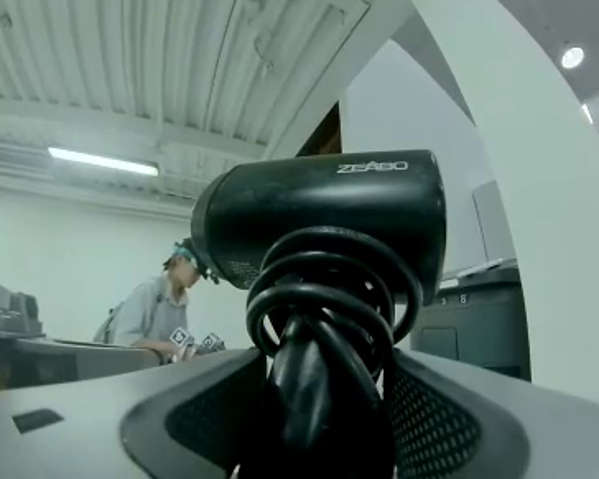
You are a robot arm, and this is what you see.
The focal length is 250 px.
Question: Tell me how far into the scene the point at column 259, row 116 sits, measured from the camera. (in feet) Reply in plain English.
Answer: Roughly 6.7 ft.

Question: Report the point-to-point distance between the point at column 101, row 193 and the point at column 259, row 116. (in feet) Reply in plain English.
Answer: roughly 7.9 ft

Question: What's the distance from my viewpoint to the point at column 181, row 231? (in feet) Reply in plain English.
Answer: The point at column 181, row 231 sits about 10.5 ft away.

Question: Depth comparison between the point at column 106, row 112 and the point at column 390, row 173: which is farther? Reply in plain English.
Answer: It's the point at column 106, row 112.

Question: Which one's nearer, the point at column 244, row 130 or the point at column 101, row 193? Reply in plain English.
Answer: The point at column 244, row 130 is closer.

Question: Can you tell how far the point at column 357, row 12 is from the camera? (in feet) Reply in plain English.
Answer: The camera is 3.2 ft from the point at column 357, row 12.

